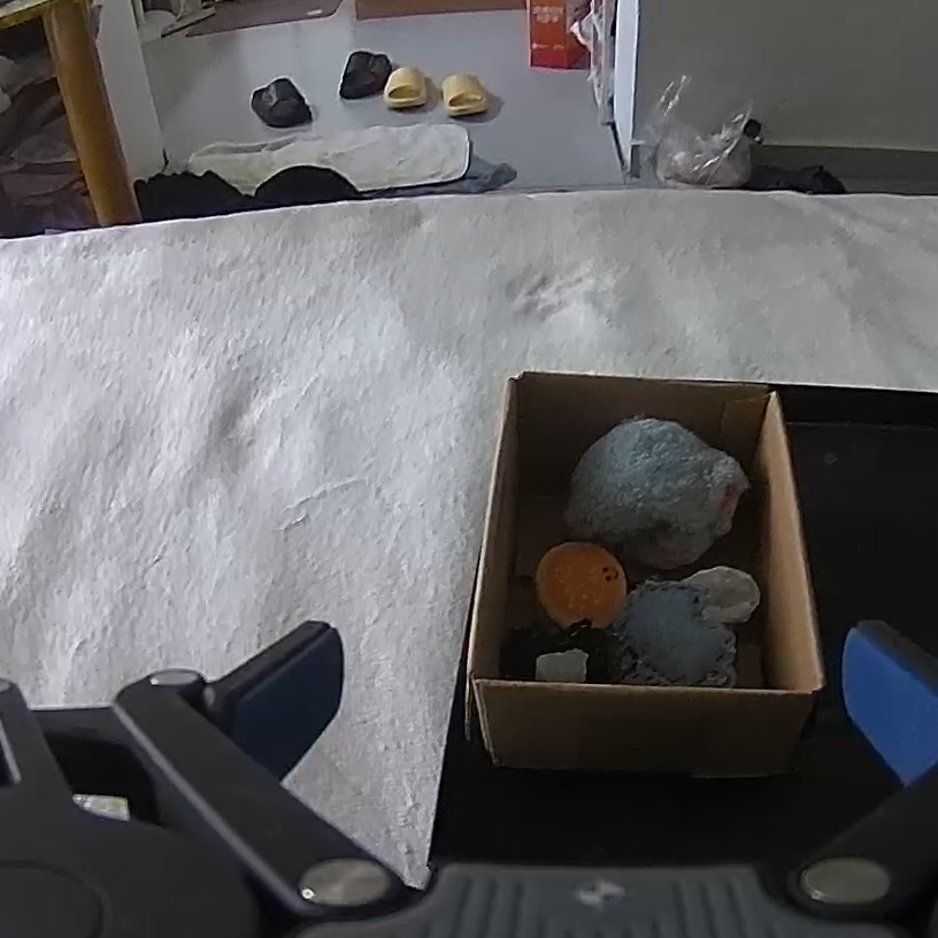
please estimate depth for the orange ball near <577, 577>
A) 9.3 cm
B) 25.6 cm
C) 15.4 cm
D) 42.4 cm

D

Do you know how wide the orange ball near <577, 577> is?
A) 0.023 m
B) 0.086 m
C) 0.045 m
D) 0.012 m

C

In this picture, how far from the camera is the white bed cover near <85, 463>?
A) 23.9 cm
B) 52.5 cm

B

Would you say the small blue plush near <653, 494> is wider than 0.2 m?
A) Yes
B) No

B

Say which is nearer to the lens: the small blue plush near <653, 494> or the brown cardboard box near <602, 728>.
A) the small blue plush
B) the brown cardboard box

B

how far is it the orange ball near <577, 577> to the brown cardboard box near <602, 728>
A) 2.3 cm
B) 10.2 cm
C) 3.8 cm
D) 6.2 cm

B

